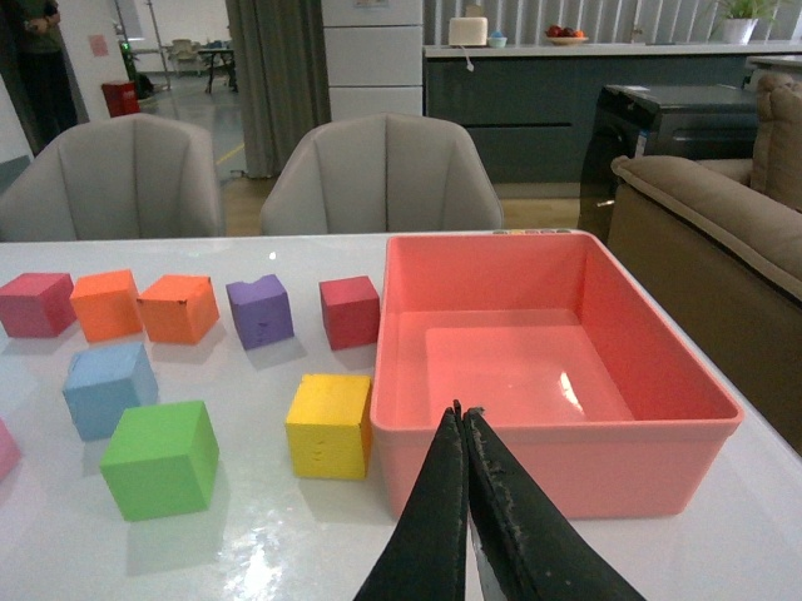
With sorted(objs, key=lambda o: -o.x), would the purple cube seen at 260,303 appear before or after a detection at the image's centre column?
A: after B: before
A
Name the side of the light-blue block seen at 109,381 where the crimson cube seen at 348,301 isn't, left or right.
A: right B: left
B
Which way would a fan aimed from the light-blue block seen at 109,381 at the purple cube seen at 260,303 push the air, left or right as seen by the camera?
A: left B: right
B
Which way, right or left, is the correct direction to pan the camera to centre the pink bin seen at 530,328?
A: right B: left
A
